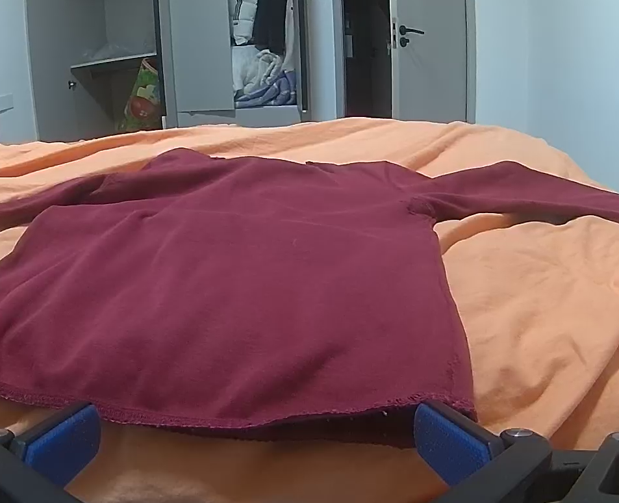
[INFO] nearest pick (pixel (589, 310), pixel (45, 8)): pixel (589, 310)
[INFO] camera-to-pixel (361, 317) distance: 32.9cm
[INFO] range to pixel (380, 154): 79.2cm
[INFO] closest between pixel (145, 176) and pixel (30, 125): pixel (145, 176)
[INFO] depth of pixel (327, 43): 296.5cm
